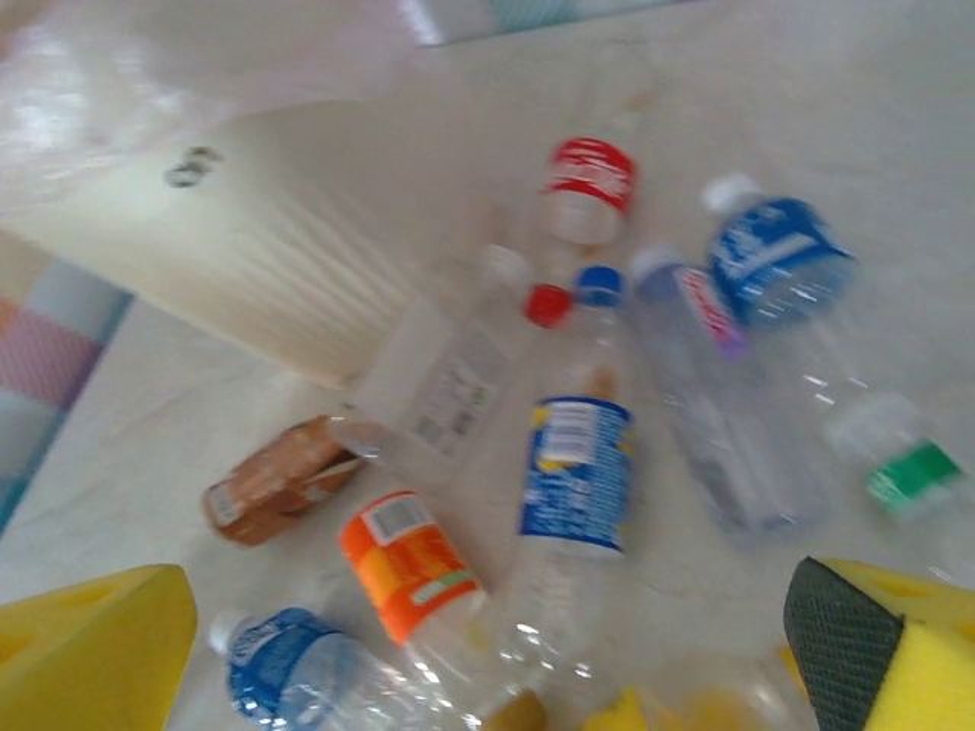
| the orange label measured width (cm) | 5.3 |
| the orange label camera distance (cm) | 33.1 |
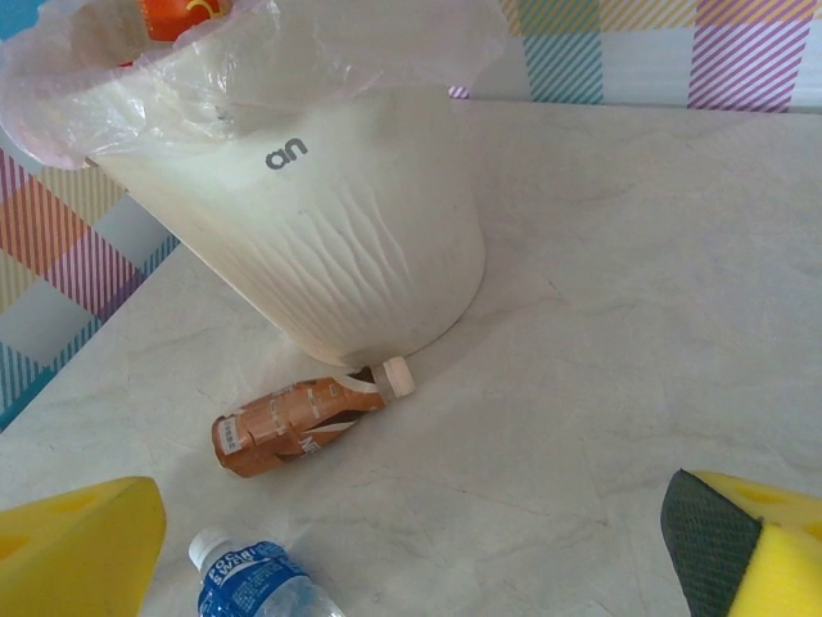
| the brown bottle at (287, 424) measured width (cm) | 5.3 |
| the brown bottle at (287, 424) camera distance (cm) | 38.9 |
